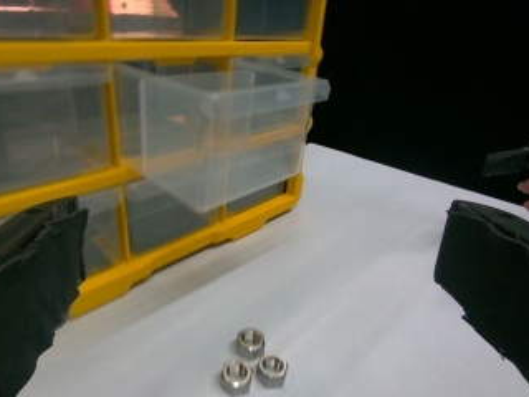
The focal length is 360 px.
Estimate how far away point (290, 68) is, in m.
0.387
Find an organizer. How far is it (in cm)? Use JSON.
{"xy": [128, 103], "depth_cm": 26.0}
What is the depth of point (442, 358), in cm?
28.8
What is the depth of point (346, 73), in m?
0.942
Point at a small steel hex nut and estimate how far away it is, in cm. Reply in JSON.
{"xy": [248, 338], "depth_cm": 28.7}
